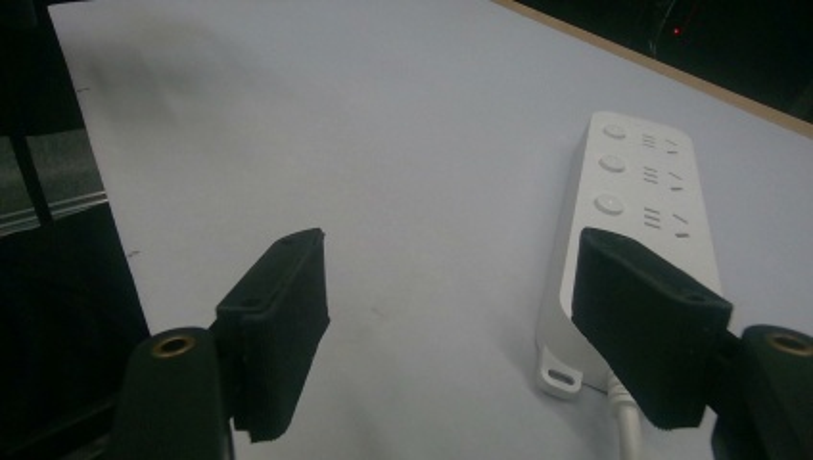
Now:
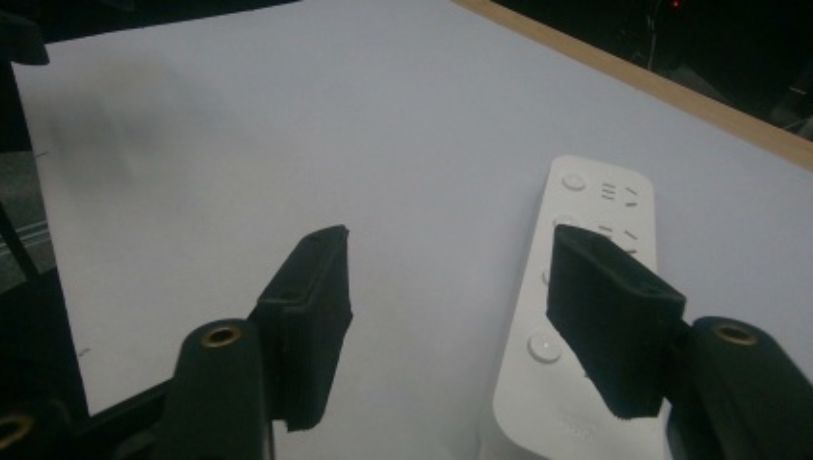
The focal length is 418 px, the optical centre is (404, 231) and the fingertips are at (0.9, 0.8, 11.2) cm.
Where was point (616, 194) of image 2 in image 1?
[657, 144]
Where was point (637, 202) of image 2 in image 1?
[678, 151]
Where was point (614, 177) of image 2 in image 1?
[653, 130]
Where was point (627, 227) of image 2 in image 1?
[671, 169]
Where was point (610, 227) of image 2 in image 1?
[655, 168]
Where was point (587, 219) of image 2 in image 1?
[632, 161]
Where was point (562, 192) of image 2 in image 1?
[604, 139]
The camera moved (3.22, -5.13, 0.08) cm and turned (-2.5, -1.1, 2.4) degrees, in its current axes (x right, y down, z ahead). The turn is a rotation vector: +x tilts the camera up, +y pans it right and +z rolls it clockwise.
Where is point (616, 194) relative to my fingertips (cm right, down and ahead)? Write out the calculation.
In image 1: (657, 144)
Lens distortion: small
Corrected for the turn = (657, 144) rotated by (2.5, 1.1, -2.4) degrees = (667, 113)
Parallax in y = 113 - 194 = -81 px
Pixels from centre = 113 - 231 = -118 px
Depth = (focal length · move down - pixels from centre · move ahead) / parallax = (418 · (-5.13) - (-118) · 0.08) / (-81) = (-2144.34 - (-9.44)) / (-81) = -2134.9 / (-81) = 26.4 cm
Right of the camera = (x - centre x) · depth / focal length = (616 - 404) · 26.4 / 418 = 13.4 cm
Down from the camera = (y - centre y) · depth / focal length = (194 - 231) · 26.4 / 418 = -2.3 cm
Offset = (right, down, depth) - fingertips = (13.4, -2.3, 26.4) - (0.9, 0.8, 11.2) = (12.5, -3.1, 15.2) cm
Is that point where the fingertips would close? no
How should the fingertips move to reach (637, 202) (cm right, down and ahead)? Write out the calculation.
In image 1: (678, 151)
Lens distortion: small
Corrected for the turn = (678, 151) rotated by (2.5, 1.1, -2.4) degrees = (688, 119)
Parallax in y = 119 - 202 = -83 px
Pixels from centre = 119 - 231 = -112 px
Depth = (focal length · move down - pixels from centre · move ahead) / parallax = (418 · (-5.13) - (-112) · 0.08) / (-83) = (-2144.34 - (-8.96)) / (-83) = -2135.38 / (-83) = 25.7 cm
Right of the camera = (x - centre x) · depth / focal length = (637 - 404) · 25.7 / 418 = 14.3 cm
Down from the camera = (y - centre y) · depth / focal length = (202 - 231) · 25.7 / 418 = -1.8 cm
Offset = (right, down, depth) - fingertips = (14.3, -1.8, 25.7) - (0.9, 0.8, 11.2) = (13.4, -2.6, 14.5) cm
Is that point where the fingertips would close? no
